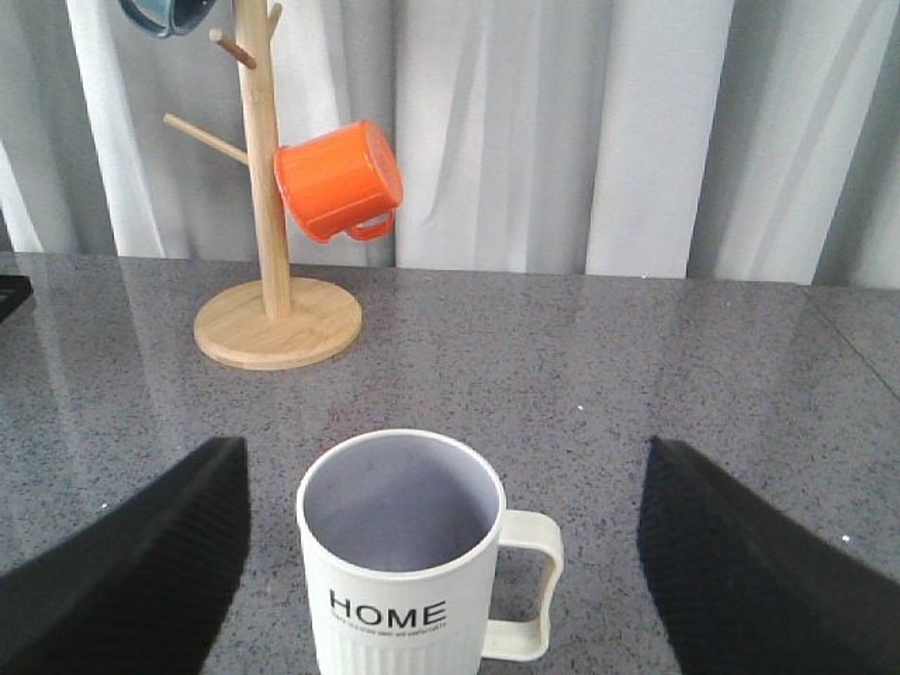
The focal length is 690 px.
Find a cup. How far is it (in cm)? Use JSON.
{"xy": [404, 521], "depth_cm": 33.1}
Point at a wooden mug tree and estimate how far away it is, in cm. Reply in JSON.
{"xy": [276, 322], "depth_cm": 55.1}
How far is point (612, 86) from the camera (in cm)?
58.1
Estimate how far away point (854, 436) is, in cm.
47.0
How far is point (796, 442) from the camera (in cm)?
46.4
